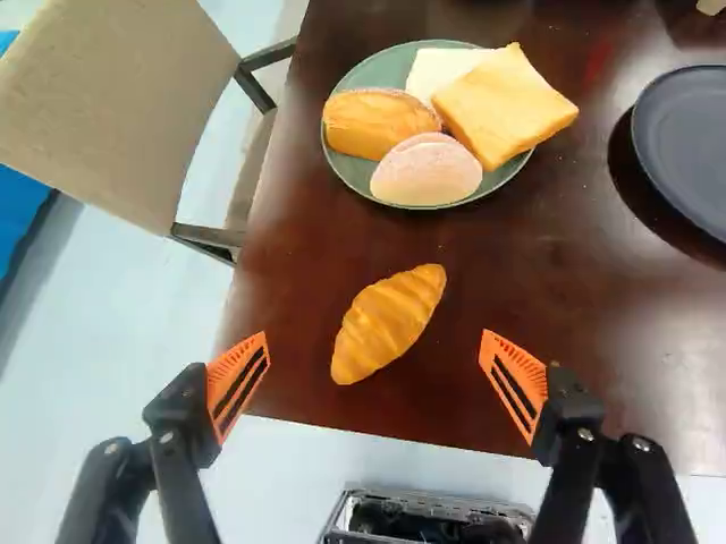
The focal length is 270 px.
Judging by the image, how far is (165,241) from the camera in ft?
4.102

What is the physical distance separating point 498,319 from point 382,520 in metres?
0.841

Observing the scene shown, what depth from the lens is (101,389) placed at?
108.4 cm

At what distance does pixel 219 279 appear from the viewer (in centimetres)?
114.7

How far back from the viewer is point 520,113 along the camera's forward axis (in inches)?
10.94

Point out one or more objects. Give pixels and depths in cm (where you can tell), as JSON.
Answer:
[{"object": "croissant", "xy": [390, 323], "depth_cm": 23.1}, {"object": "desk", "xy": [545, 272], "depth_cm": 26.7}, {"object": "green plate", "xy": [365, 75], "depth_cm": 35.6}, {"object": "dark plate", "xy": [693, 136]}]

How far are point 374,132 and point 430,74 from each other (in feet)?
0.420

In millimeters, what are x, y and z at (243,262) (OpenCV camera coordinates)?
(-152, -25, 316)

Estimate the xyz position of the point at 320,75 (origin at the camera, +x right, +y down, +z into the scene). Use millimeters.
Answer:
(-77, -303, 389)

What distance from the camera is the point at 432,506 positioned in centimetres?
78.3

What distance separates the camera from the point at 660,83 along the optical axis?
29.5 centimetres

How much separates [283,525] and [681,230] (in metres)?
1.190

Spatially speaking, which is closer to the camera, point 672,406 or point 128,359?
point 672,406

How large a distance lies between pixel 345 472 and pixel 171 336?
86.9 cm

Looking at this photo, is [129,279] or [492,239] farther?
[129,279]

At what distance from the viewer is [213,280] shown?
45.26 inches

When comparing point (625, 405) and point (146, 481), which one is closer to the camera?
point (146, 481)

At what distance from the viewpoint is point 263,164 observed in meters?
0.355
